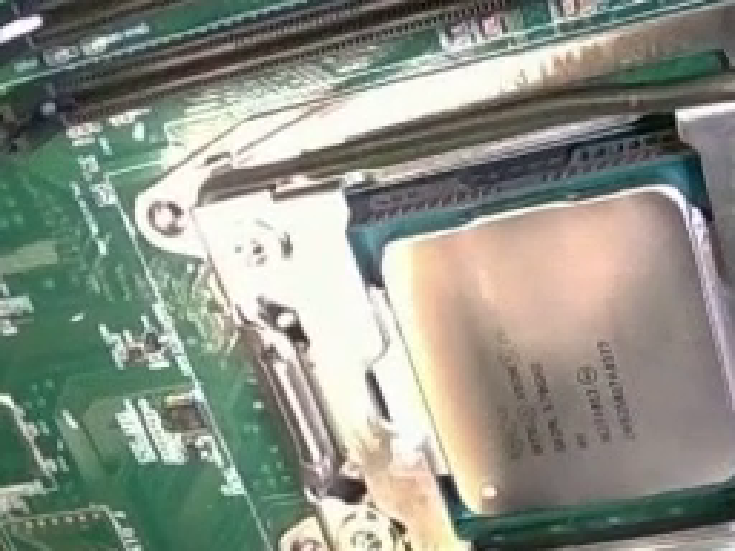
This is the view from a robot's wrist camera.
Operator: What gripper opening do I need for the cpu @ x=587, y=365, in mm?
Robot: 38 millimeters
Operator: what is distance of the cpu @ x=587, y=365 to the camera
(in mm)
Robot: 140 millimeters
